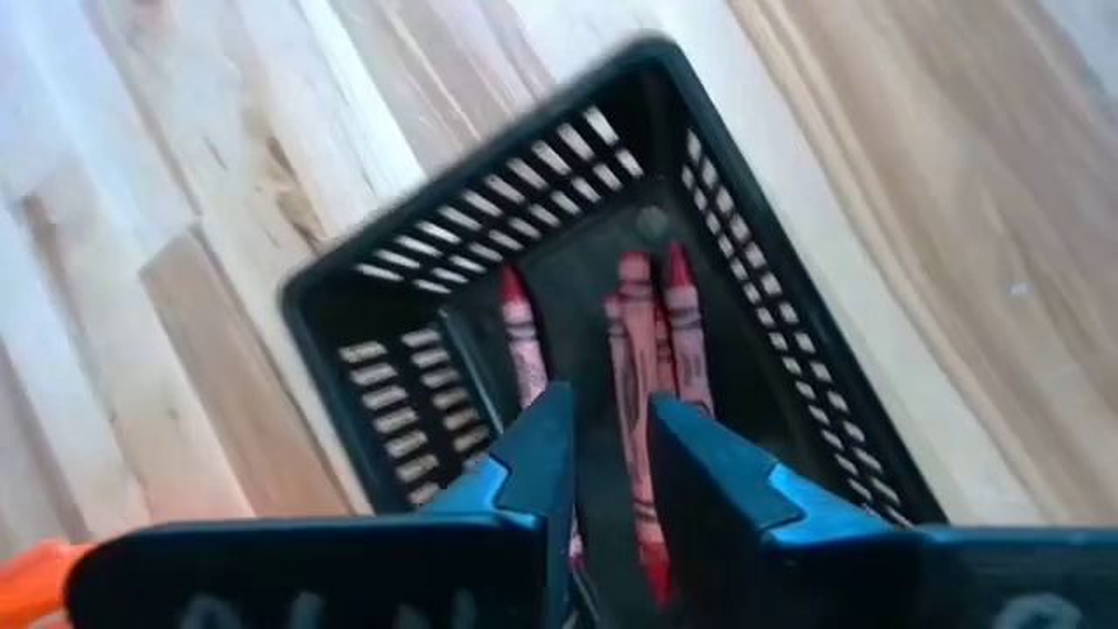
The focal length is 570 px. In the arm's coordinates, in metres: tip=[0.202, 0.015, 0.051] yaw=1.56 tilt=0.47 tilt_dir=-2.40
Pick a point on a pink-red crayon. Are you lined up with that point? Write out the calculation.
Pink-red crayon: pixel (682, 294)
Where the gripper would land: (671, 376)
Error right in the picture ≈ 0.003 m
Error up in the picture ≈ 0.023 m
Picture right, in the arm's axes = (cos(yaw), sin(yaw)) = (cos(1.56), sin(1.56)) = (0.011, 1.000)
Picture up, in the arm's axes = (-sin(yaw), cos(yaw)) = (-1.000, 0.011)
Move = error right × picture right + error up × picture up = 0.003 × (0.011, 1.000) + 0.023 × (-1.000, 0.011) = (-0.023, 0.003) m
Goal = tip + move = (0.202, 0.015) + (-0.023, 0.003) = (0.179, 0.018) m
Length of the move = √((-0.023)² + 0.003²) = 0.023 m
Lined up (within 0.02 m)? 0.023 ≥ 0.02, so no
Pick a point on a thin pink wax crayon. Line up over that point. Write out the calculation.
Thin pink wax crayon: pixel (514, 299)
Where the gripper would land: (671, 376)
Error right in the picture ≈ -0.047 m
Error up in the picture ≈ 0.021 m
Picture right, in the arm's axes = (cos(yaw), sin(yaw)) = (cos(1.56), sin(1.56)) = (0.011, 1.000)
Picture up, in the arm's axes = (-sin(yaw), cos(yaw)) = (-1.000, 0.011)
Move = error right × picture right + error up × picture up = -0.047 × (0.011, 1.000) + 0.021 × (-1.000, 0.011) = (-0.022, -0.047) m
Goal = tip + move = (0.202, 0.015) + (-0.022, -0.047) = (0.180, -0.032) m
Length of the move = √((-0.022)² + (-0.047)²) = 0.052 m
Already lined up (within 0.02 m)? 0.052 ≥ 0.02, so no
